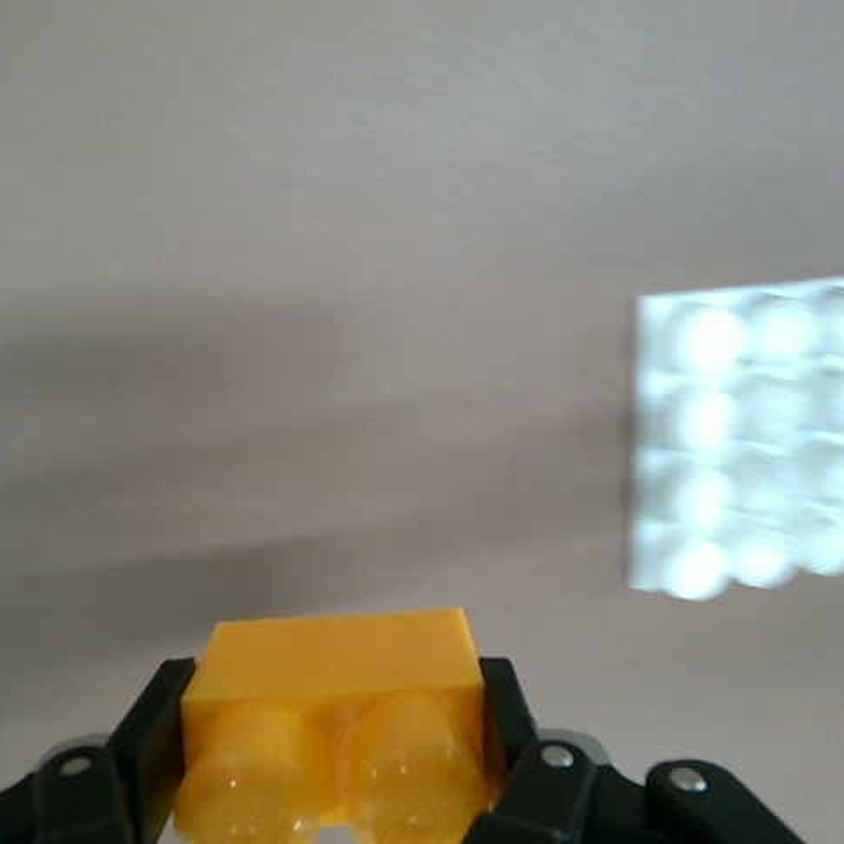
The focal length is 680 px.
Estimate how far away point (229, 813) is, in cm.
12.0
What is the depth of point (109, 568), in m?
0.258
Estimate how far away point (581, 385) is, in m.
0.270
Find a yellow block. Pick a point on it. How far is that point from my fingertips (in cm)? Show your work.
Where the fingertips would meet: at (339, 687), depth ≈ 16.4 cm
Yellow block: at (343, 720), depth ≈ 13.5 cm
Forward = object depth - fingertip depth = 13.5 - 16.4 = -2.9 cm
Right of the fingertips ≈ 0.3 cm
Down from the fingertips ≈ -0.4 cm
Total distance = sqrt(forward^2 + right^2 + down^2) = sqrt((-2.9)^2 + 0.3^2 + (-0.4)^2) = 2.9 cm
